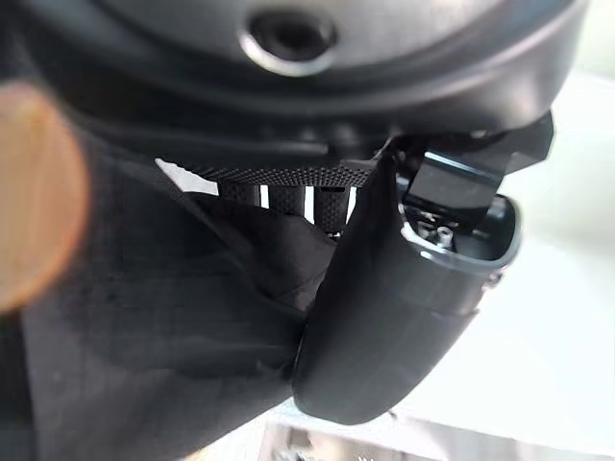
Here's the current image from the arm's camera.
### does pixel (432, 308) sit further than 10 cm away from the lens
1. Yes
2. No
2.

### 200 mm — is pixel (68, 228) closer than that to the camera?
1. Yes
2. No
1.

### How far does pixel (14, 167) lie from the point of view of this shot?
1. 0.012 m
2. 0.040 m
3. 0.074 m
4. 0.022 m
3.

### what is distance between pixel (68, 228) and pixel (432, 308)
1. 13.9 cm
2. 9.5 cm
2.

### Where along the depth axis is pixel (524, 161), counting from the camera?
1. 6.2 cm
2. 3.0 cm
1.

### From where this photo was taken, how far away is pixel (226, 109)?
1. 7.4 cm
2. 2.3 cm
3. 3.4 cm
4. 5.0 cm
4.

